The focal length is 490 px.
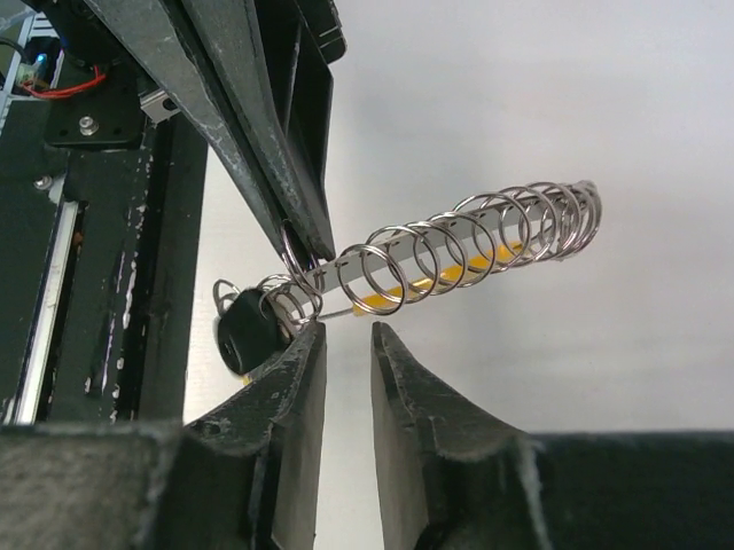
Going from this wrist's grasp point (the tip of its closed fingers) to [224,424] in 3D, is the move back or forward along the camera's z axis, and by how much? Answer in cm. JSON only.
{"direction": "back", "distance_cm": 7.4}

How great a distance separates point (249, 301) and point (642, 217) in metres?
0.322

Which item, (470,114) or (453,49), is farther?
(453,49)

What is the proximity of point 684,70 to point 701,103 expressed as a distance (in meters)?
0.035

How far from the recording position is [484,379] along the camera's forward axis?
310 millimetres

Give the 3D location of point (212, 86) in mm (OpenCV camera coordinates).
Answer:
(-40, -49, 126)

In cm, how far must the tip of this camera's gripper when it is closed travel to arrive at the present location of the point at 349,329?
17.1

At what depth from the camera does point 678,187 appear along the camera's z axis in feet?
1.215

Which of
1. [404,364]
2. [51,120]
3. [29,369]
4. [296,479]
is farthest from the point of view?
[51,120]

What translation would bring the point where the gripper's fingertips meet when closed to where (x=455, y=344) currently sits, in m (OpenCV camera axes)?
(0.063, 0.027, 0.169)

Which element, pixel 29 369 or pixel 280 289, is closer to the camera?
pixel 280 289

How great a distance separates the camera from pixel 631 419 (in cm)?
30.4

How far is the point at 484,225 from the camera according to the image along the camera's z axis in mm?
134

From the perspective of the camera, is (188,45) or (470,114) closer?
(188,45)

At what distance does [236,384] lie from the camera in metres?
0.304

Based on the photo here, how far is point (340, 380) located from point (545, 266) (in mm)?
161

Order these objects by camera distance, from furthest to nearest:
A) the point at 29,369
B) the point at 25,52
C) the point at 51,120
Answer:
the point at 25,52 → the point at 51,120 → the point at 29,369

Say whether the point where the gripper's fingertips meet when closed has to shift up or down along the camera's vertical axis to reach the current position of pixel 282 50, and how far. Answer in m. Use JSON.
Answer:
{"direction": "up", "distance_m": 0.088}

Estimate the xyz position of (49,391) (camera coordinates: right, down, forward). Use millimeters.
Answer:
(-198, 73, 300)

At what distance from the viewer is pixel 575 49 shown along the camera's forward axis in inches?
16.56

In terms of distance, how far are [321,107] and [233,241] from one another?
19.1cm

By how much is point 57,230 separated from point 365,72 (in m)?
0.263

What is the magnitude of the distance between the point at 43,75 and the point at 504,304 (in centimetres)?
39.6

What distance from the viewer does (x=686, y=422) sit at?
0.997ft

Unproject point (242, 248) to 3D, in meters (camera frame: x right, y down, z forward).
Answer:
(-0.086, -0.019, 0.340)

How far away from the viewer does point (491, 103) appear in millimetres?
396

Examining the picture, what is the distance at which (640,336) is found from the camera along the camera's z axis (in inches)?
12.78
